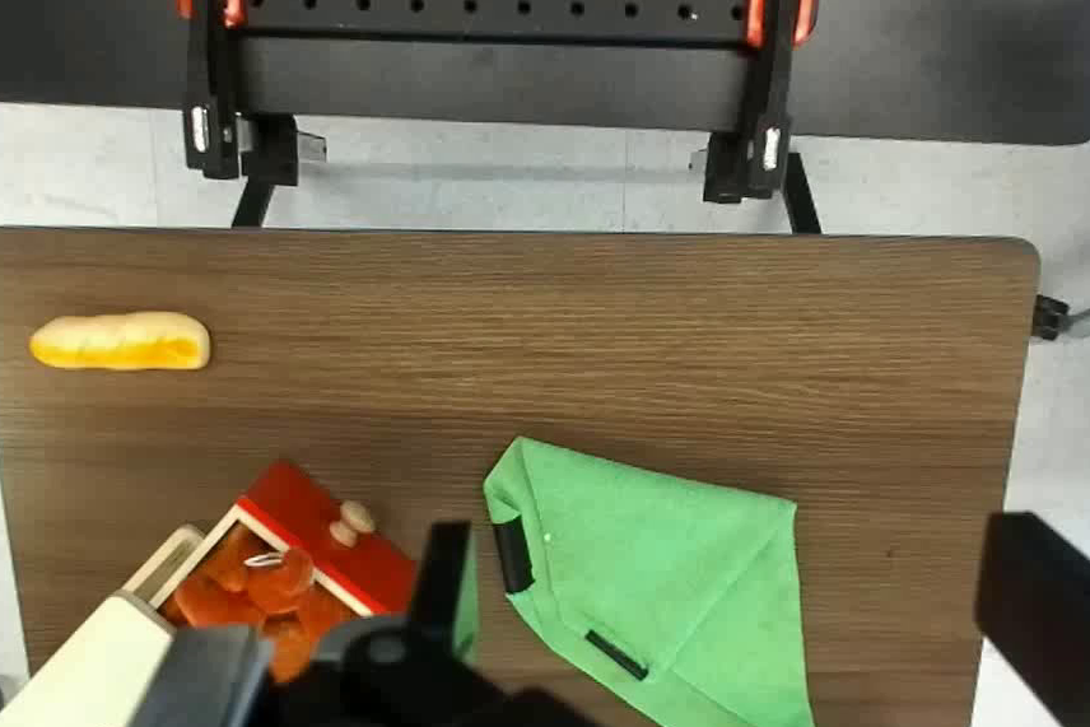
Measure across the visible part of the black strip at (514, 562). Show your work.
True size ≈ 4.7 cm
Edge pixels: (507, 522), (520, 591)
Apparent size = √((520 − 507)² + (591 − 522)²) = 70 px
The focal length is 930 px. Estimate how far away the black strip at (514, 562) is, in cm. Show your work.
Distance = focal length × true size ÷ apparent size = 930 × 4.7 ÷ 70 = 62.4 cm
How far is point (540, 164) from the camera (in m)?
1.280
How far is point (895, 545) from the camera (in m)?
0.604
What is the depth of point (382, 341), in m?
0.566
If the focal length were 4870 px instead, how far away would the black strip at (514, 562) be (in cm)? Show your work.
Distance = focal length × true size ÷ apparent size = 4870 × 4.7 ÷ 70 = 327.0 cm
